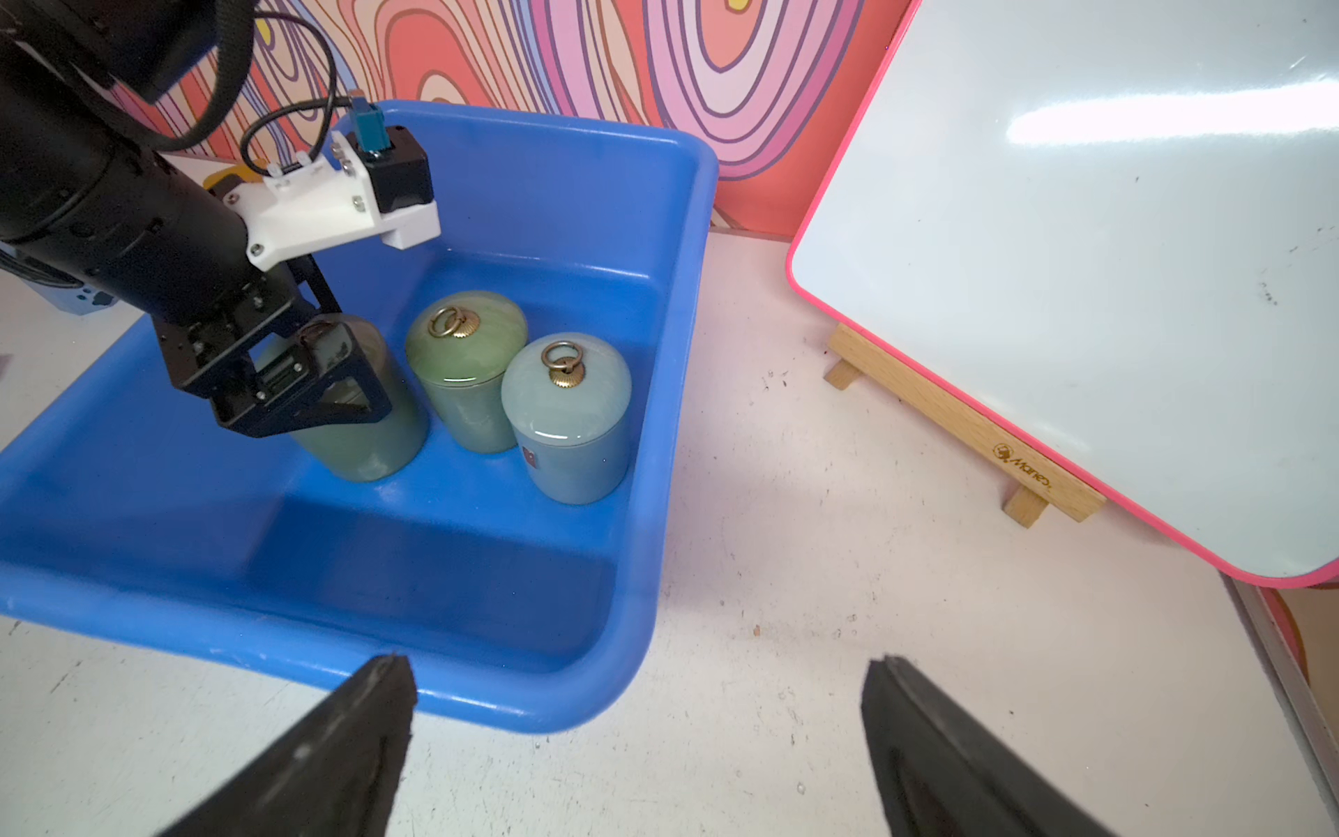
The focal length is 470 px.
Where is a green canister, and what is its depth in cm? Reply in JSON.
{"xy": [471, 363], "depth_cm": 29.5}
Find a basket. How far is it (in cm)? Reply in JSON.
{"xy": [673, 363], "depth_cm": 25.7}
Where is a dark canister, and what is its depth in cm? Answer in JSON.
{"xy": [369, 442], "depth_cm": 31.9}
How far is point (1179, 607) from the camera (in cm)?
32.0
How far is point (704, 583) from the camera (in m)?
0.316
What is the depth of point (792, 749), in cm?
26.8
